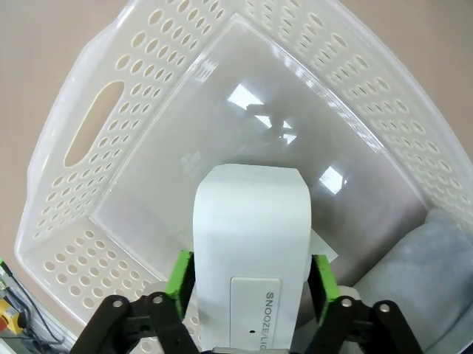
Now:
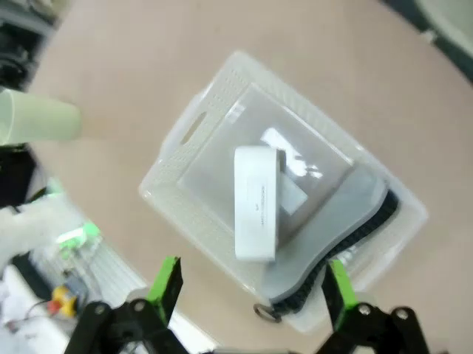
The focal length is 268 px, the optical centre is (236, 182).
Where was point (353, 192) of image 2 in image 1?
[446, 281]
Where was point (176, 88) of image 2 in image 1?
[82, 34]
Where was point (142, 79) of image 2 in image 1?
[33, 25]
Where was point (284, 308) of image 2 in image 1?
out of view
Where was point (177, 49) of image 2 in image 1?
out of view
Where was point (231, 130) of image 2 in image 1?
[187, 118]
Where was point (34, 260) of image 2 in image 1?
out of view
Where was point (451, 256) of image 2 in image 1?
out of view
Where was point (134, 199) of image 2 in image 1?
hidden
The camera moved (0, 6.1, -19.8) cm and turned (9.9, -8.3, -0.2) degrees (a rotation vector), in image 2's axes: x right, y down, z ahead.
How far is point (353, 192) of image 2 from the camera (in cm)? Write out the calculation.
In image 1: (446, 281)
Lens distortion: too large to triangulate
Depth ≈ 27.8 cm
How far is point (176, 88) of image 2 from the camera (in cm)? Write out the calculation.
In image 1: (82, 34)
Lens distortion: too large to triangulate
Depth ≈ 39.0 cm
